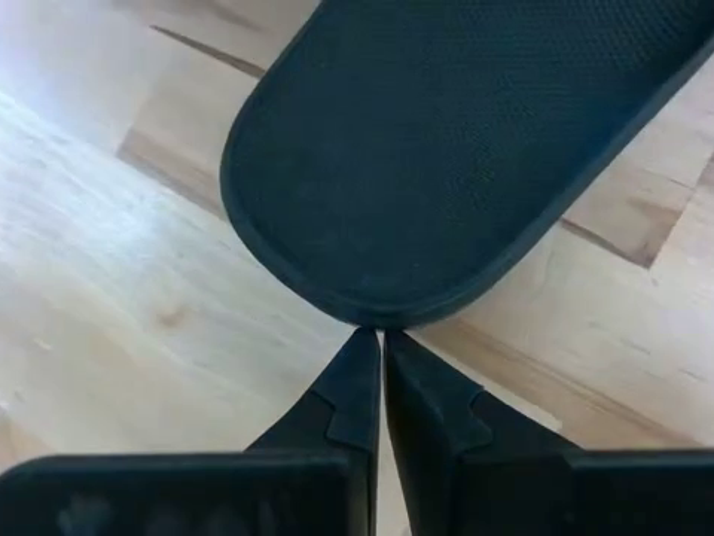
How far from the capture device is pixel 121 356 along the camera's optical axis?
0.491ft

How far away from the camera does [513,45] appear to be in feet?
0.412

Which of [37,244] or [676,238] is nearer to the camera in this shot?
[676,238]

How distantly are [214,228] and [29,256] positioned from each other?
0.229ft

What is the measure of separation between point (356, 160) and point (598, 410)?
0.088 m

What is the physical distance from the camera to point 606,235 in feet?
0.421

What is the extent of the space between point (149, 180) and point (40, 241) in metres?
0.045

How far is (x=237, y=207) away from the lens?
0.428 ft

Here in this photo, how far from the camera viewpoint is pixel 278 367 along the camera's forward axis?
0.458ft

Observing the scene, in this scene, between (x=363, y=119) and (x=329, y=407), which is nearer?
(x=329, y=407)

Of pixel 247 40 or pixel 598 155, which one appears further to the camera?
pixel 247 40

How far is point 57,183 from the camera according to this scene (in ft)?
0.541

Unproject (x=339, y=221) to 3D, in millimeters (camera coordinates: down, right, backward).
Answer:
(-12, -4, -124)

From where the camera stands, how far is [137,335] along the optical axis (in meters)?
0.150

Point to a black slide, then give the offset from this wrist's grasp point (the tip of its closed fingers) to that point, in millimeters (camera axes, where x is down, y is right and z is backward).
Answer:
(469,149), offset (-48, 20, -13)

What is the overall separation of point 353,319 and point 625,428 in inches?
2.86

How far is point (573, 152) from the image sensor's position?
120mm

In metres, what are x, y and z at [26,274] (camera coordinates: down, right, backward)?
(0.002, -0.113, -0.162)
